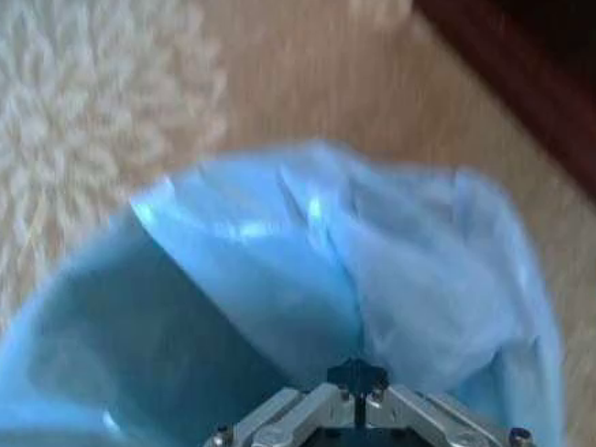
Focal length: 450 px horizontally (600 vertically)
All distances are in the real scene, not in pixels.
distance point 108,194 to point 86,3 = 22.3 cm
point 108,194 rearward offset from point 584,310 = 6.7 cm
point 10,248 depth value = 48.2 cm
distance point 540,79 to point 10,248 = 58.2 cm
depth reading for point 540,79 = 46.9 cm
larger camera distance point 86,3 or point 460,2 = Point 86,3
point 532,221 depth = 46.9 cm
